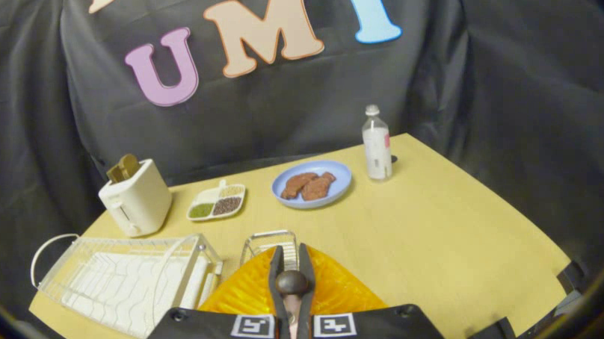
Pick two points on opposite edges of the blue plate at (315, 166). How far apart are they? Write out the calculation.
Real size ≈ 20.1 cm
Edges: (273, 194), (350, 175)
Size in the image = √((350 - 273)² + (194 - 175)²) = 79 px
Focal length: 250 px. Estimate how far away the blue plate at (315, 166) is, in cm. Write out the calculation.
Distance = focal length × real size / size in the image = 250 × 20.1 / 79 = 63.6 cm
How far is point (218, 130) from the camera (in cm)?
88.9
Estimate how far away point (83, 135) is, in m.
0.857
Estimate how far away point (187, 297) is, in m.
0.304
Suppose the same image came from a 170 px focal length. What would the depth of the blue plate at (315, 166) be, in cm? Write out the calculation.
Distance = focal length × real size / size in the image = 170 × 20.1 / 79 = 43.3 cm
